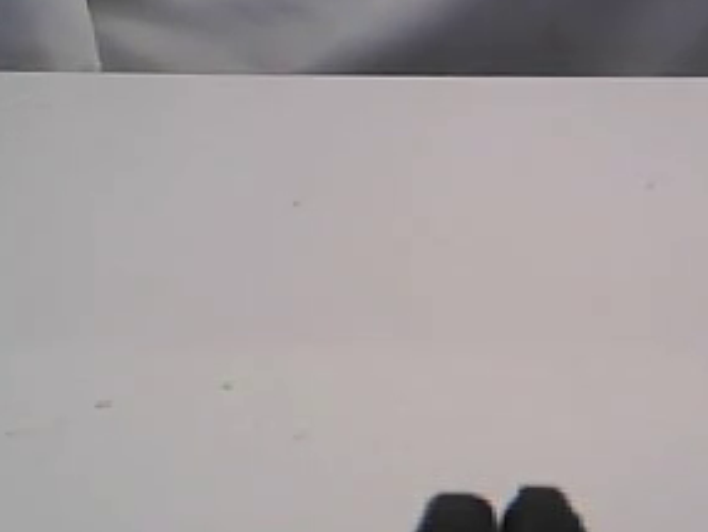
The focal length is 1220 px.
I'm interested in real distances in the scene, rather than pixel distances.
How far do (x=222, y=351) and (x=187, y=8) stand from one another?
50.4cm

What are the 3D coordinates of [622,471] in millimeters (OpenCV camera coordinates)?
(87, 67, 391)

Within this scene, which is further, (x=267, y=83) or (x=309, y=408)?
(x=267, y=83)

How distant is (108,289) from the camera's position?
0.502 metres

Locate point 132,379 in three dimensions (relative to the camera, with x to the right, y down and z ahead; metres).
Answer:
(-0.079, 0.041, 0.451)

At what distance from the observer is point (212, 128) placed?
0.627 metres

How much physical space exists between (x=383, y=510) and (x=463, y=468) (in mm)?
32

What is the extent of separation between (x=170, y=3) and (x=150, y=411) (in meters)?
0.538

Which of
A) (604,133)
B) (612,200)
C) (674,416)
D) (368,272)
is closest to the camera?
(674,416)

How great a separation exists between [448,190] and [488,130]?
67mm

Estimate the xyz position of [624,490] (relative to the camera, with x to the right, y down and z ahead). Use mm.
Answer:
(86, 72, 383)

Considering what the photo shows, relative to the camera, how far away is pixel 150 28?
36.32 inches

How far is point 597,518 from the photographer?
0.373m

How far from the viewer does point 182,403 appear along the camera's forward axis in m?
0.436

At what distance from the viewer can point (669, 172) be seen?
56.7cm

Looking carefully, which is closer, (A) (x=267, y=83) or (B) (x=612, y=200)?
(B) (x=612, y=200)

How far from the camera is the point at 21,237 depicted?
21.36 inches

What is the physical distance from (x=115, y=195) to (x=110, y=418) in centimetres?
16.5

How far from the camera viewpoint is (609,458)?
15.59 inches

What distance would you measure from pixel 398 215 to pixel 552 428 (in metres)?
0.161

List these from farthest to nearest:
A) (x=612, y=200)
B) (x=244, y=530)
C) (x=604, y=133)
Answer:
(x=604, y=133), (x=612, y=200), (x=244, y=530)

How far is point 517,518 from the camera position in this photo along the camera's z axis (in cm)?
10.8

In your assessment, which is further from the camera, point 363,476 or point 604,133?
point 604,133
